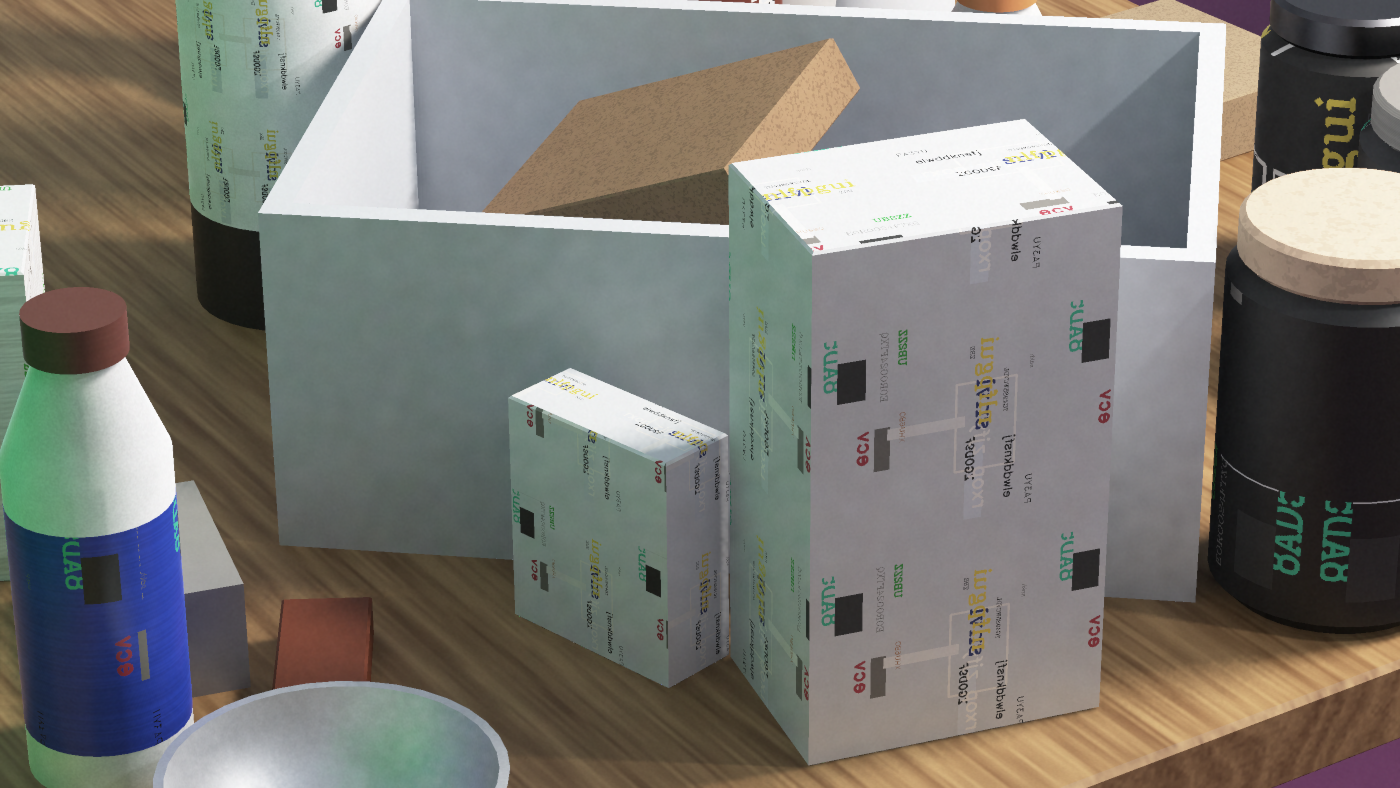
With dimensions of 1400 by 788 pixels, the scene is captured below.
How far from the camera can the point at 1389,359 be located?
1.160m

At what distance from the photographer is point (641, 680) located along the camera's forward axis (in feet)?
3.897

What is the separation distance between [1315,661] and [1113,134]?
0.249m

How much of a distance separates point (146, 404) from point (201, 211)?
0.316 meters

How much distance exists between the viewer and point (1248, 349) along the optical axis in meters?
1.180

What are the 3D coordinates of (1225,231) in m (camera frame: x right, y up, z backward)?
(0.203, 0.063, -1.482)

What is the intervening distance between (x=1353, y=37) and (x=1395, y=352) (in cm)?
23.7

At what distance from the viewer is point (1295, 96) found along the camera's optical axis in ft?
4.538

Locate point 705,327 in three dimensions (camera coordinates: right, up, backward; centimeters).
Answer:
(0.2, 2.1, -120.8)

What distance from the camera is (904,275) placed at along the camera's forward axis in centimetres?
108.0

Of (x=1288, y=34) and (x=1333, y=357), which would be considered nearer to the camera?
(x=1333, y=357)

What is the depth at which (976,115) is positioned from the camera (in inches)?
53.92

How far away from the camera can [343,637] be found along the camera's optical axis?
1184 mm

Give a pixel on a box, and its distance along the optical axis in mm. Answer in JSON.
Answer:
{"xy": [620, 526], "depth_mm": 1171}

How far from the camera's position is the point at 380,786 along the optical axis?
1119mm

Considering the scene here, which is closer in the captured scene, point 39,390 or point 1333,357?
point 39,390

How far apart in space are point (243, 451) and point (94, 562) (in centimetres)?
23.4
